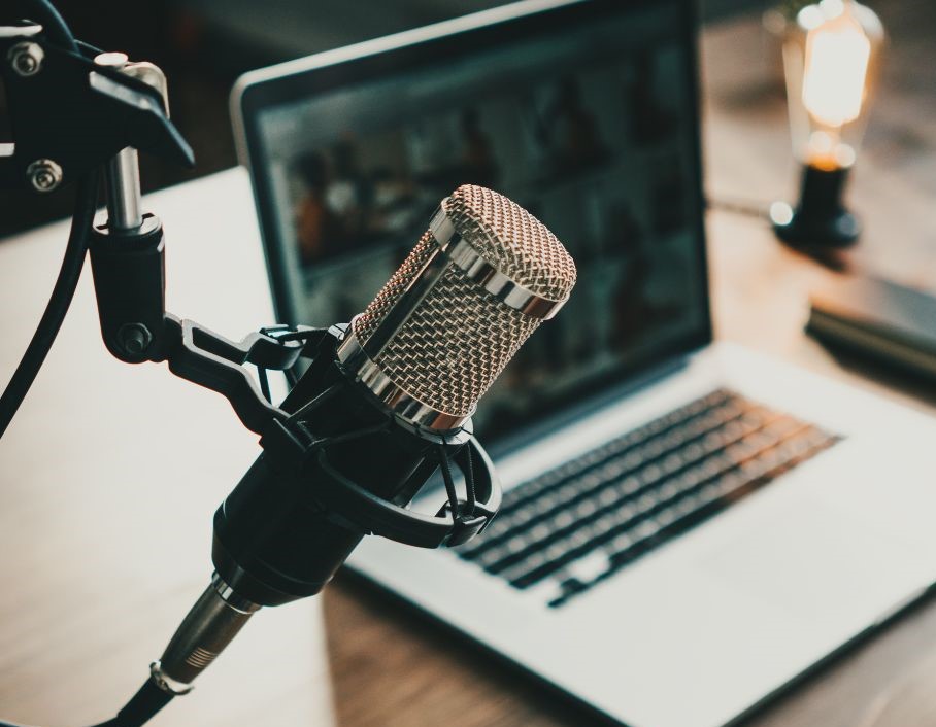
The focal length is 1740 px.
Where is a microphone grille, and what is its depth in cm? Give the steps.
Pixel: (463, 308)
Opposite edges: (403, 388), (531, 215)
Span in the image = √((531 - 403)² + (388 - 215)²) = 215 px
Real span ≈ 7.2 cm
Depth = focal length · real span / span in the image = 1740 · 7.2 / 215 = 58.3 cm
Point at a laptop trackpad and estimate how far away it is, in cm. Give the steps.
Pixel: (816, 563)
Opposite edges: (703, 557), (917, 576)
Span in the image = √((917 - 703)² + (576 - 557)²) = 215 px
Real span ≈ 10.7 cm
Depth = focal length · real span / span in the image = 1740 · 10.7 / 215 = 86.6 cm
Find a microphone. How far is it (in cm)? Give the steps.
Pixel: (381, 420)
Opposite edges: (171, 692), (534, 218)
Span in the image = √((534 - 171)² + (692 - 218)²) = 597 px
Real span ≈ 20.4 cm
Depth = focal length · real span / span in the image = 1740 · 20.4 / 597 = 59.5 cm
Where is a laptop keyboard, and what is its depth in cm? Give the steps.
Pixel: (637, 494)
Opposite edges: (479, 565), (807, 423)
Span in the image = √((807 - 479)² + (565 - 423)²) = 357 px
Real span ≈ 19.3 cm
Depth = focal length · real span / span in the image = 1740 · 19.3 / 357 = 94.1 cm
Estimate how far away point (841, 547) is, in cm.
88.4
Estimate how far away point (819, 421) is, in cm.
100.9
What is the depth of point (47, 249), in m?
1.300
